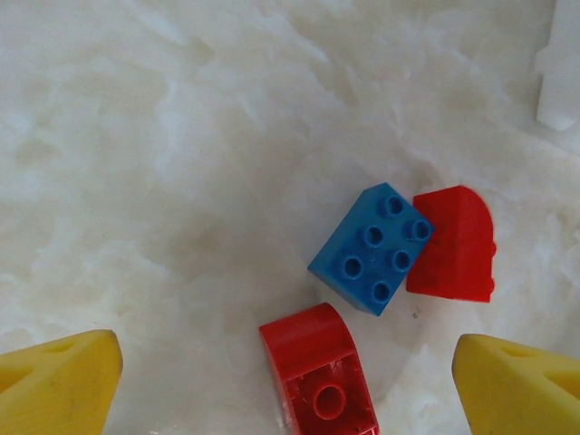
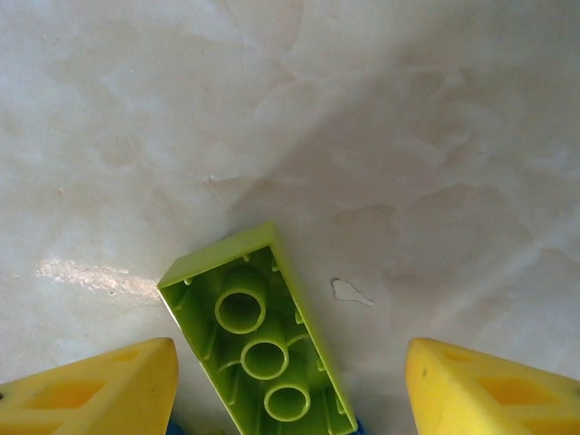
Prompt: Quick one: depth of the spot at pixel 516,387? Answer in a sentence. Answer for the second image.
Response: From the lens, the spot at pixel 516,387 is about 7.1 centimeters away.

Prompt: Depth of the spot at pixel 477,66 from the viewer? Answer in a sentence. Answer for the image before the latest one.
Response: The z-distance from the camera to the spot at pixel 477,66 is 19.7 centimeters.

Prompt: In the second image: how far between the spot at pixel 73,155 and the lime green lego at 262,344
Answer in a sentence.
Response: Taking depth into account, the spot at pixel 73,155 and the lime green lego at 262,344 are 7.9 centimeters apart.

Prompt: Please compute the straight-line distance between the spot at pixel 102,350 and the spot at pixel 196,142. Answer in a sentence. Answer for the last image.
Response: Taking depth into account, the spot at pixel 102,350 and the spot at pixel 196,142 are 7.7 centimeters apart.

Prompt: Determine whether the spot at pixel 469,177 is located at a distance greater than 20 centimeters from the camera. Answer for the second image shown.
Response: No

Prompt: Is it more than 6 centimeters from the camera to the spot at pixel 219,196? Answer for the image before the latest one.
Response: Yes

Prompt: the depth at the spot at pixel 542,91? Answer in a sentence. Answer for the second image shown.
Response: Measured from the camera, the spot at pixel 542,91 is 10.2 centimeters away.

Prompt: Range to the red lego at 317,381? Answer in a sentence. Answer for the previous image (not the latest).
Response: The distance between the lens and the red lego at 317,381 is 13.4 centimeters.

